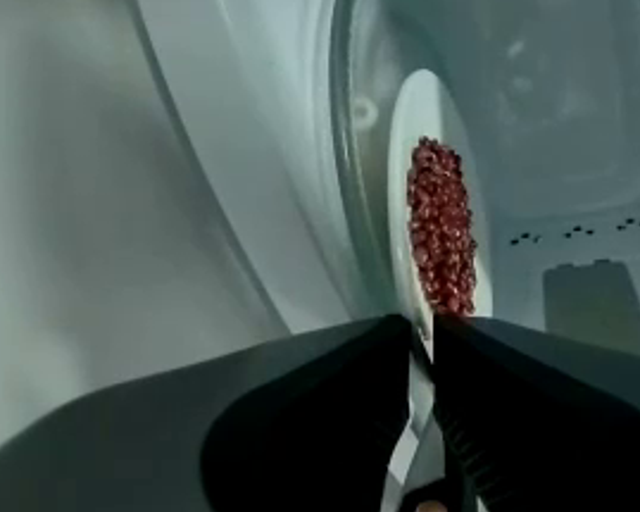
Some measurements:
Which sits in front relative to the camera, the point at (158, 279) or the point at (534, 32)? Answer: point at (158, 279)
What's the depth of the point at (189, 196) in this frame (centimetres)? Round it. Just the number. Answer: 11
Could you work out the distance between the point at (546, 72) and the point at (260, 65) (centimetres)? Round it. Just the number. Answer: 27
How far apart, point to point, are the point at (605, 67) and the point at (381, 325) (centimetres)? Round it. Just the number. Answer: 28
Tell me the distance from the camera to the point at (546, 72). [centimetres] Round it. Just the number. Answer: 23
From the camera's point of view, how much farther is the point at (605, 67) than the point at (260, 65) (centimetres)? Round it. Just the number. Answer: 12
